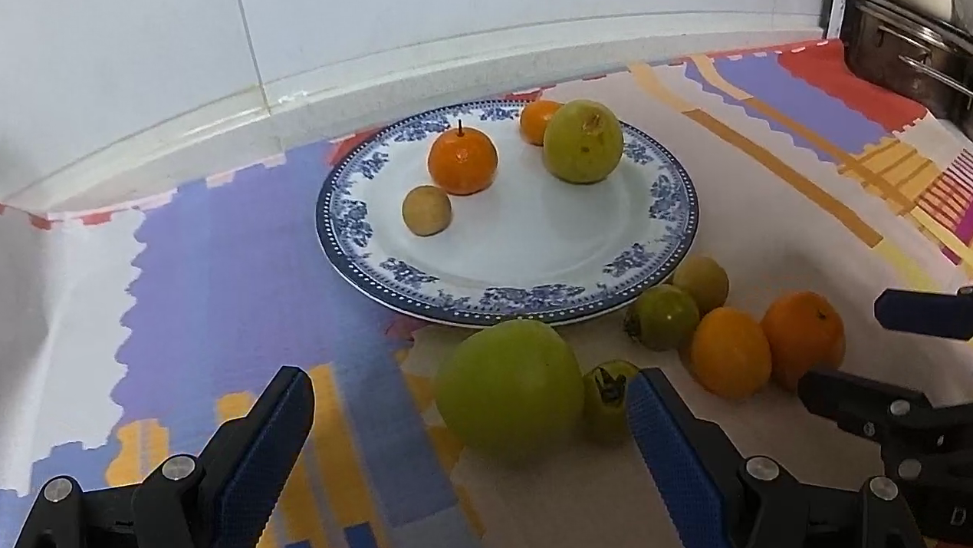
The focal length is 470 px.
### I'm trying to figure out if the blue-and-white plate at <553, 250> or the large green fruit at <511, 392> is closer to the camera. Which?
The large green fruit, it seems.

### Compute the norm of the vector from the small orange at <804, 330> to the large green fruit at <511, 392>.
My estimate is 12.2 cm.

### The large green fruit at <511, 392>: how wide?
My estimate is 4.7 cm.

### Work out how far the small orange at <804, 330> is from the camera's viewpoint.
About 15.1 cm.

